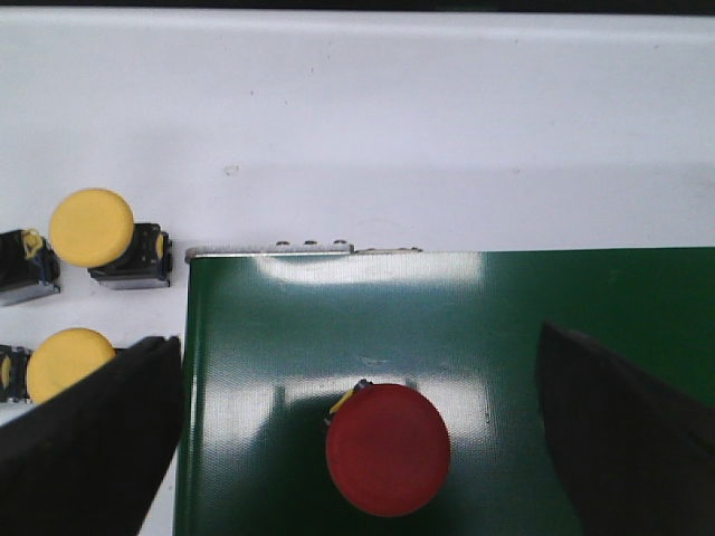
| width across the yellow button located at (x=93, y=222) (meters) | 0.037 |
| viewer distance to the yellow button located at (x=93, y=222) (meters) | 0.254 |
